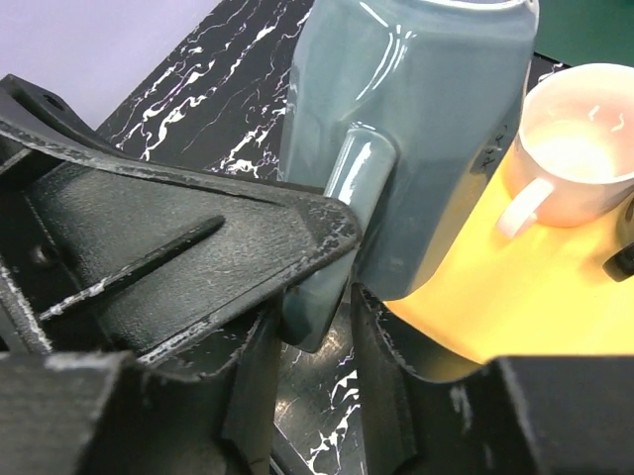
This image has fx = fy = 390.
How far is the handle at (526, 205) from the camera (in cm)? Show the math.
Actual size ≈ 4.2 cm
Edge pixels: (504, 233), (547, 182)
Apparent size = √((547 − 504)² + (233 − 182)²) = 67 px
Depth = focal length × actual size ÷ apparent size = 390 × 4.2 ÷ 67 = 24.4 cm
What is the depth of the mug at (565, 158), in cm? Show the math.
Actual size ≈ 11.2 cm
Edge pixels: (565, 70), (565, 227)
Apparent size = 227 − 70 = 157 px
Depth = focal length × actual size ÷ apparent size = 390 × 11.2 ÷ 157 = 27.8 cm
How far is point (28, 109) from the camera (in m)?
0.12
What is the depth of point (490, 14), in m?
0.09
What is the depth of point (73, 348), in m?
0.09
